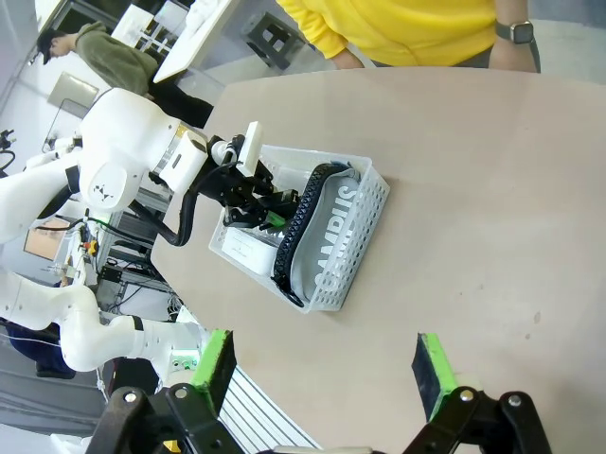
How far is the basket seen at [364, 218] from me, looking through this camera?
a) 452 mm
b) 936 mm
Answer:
a)
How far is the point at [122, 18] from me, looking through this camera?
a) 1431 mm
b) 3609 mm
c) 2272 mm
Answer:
b)
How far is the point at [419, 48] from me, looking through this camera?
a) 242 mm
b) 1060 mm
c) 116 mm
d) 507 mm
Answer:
d)
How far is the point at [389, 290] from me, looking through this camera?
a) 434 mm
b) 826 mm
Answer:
a)
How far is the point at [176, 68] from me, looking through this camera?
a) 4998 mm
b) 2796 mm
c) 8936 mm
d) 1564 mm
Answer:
d)
